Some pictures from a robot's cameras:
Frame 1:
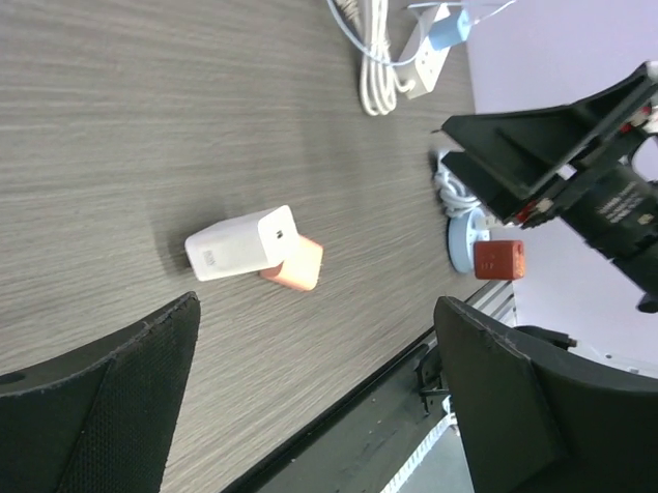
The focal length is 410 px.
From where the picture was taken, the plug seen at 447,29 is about 20 in away.
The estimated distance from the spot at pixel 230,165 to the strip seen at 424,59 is 13 in.
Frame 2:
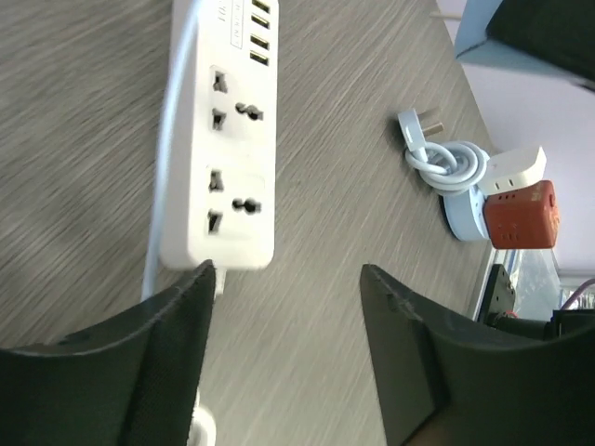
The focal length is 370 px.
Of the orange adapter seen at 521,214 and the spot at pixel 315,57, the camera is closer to the spot at pixel 315,57.
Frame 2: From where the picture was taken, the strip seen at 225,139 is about 7 in away.
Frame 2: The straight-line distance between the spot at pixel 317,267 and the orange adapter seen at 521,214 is 10 in.
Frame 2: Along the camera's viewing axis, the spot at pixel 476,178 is 13 in out.
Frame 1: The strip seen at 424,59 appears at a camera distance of 20 in.
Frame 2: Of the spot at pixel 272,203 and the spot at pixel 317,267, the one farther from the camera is the spot at pixel 317,267.
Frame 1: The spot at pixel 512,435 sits 3 in from the camera.
